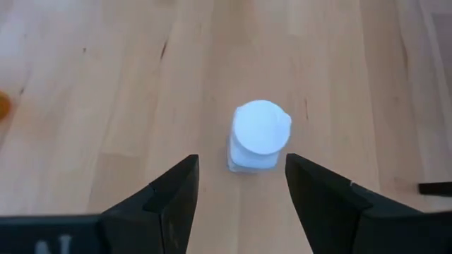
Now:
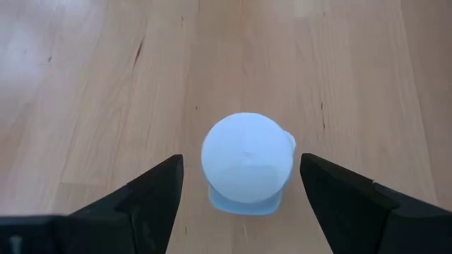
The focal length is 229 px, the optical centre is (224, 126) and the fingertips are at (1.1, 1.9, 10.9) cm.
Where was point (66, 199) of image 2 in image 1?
[105, 167]
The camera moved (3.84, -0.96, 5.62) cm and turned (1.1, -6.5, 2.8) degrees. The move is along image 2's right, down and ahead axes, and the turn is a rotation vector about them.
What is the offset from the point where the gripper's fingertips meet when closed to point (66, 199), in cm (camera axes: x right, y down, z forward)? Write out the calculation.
Same point in image 1: (105, 167)
Lens distortion: small
With the camera's turn undone = (105, 167) rotated by (-1.1, 6.5, -2.8) degrees = (138, 174)
Shift in x = 138 - 66 = 72 px
Pixels from centre = 138 - 224 = -86 px
Depth = (focal length * move right - pixels from centre * move ahead) / shift = (229 * 3.84 - (-86) * 5.62) / 72 = (879.36 - (-483.32)) / 72 = 1362.68 / 72 = 18.9 cm
Right of the camera: about -13.3 cm
Down from the camera: about 6.1 cm
Offset = (right, down, depth) - fingertips = (-13.3, 6.1, 18.9) - (1.1, 1.9, 10.9) = (-14.4, 4.2, 8.0) cm
Would closing now pinch that exact spot? no
